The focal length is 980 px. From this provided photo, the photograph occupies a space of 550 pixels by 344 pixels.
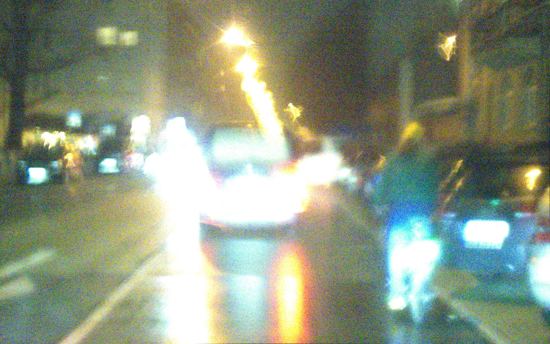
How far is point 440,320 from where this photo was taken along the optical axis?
346 inches

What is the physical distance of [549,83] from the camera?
29.6 m

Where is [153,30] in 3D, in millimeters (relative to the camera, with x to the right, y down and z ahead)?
(-9433, -10857, 77677)

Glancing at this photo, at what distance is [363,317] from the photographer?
29.7 ft

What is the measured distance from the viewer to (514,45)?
31.0m

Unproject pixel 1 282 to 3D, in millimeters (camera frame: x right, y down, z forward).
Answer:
(-3022, 1254, 10909)

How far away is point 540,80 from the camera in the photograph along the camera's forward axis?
3208 centimetres

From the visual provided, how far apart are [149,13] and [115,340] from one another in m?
71.2

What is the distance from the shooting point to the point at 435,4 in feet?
189

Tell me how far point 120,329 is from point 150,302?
1735mm

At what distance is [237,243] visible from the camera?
17.0m

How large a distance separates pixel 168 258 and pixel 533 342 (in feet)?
21.7

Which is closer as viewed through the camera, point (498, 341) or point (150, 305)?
point (498, 341)

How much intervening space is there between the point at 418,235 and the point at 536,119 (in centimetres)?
2480

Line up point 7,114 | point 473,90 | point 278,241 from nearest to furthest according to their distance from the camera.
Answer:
point 278,241, point 473,90, point 7,114

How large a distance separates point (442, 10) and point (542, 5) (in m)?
25.1

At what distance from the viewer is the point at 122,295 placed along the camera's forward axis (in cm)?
1021

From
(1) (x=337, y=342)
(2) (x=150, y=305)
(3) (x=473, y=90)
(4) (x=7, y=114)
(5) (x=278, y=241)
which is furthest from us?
(4) (x=7, y=114)

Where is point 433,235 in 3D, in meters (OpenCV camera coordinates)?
(1.48, 0.61, 9.03)

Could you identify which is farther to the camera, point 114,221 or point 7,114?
point 7,114

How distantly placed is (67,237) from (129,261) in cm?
324

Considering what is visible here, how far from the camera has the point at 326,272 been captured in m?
12.4

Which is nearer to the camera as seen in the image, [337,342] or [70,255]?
[337,342]
